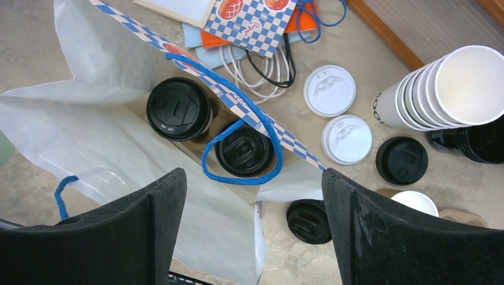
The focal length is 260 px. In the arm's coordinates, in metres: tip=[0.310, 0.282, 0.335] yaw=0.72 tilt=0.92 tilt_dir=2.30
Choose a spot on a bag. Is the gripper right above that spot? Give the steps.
Bag: at (74, 124)
Where the gripper would land: (257, 160)
Gap right in the picture ~ -0.196 m
Gap up in the picture ~ 0.042 m
Picture right, in the arm's axes = (cos(yaw), sin(yaw)) = (cos(0.72), sin(0.72)) = (0.752, 0.659)
Picture up, in the arm's axes = (-sin(yaw), cos(yaw)) = (-0.659, 0.752)
Move = gap right * picture right + gap up * picture up = -0.196 * (0.752, 0.659) + 0.042 * (-0.659, 0.752) = (-0.175, -0.098) m
Goal = tip + move = (0.310, 0.282) + (-0.175, -0.098) = (0.135, 0.184) m
Distance to move = sqrt((-0.175)**2 + (-0.098)**2) = 0.201 m
Lined up (within 0.02 m)? 0.201 >= 0.02, so no
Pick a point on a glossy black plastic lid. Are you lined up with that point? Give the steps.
Glossy black plastic lid: at (243, 151)
Where the gripper would land: (257, 160)
Gap right in the picture ~ -0.019 m
Gap up in the picture ~ 0.014 m
Picture right, in the arm's axes = (cos(yaw), sin(yaw)) = (cos(0.72), sin(0.72)) = (0.752, 0.659)
Picture up, in the arm's axes = (-sin(yaw), cos(yaw)) = (-0.659, 0.752)
Move = gap right * picture right + gap up * picture up = -0.019 * (0.752, 0.659) + 0.014 * (-0.659, 0.752) = (-0.024, -0.002) m
Goal = tip + move = (0.310, 0.282) + (-0.024, -0.002) = (0.286, 0.280) m
Distance to move = sqrt((-0.024)**2 + (-0.002)**2) = 0.024 m
Lined up (within 0.02 m)? 0.024 >= 0.02, so no
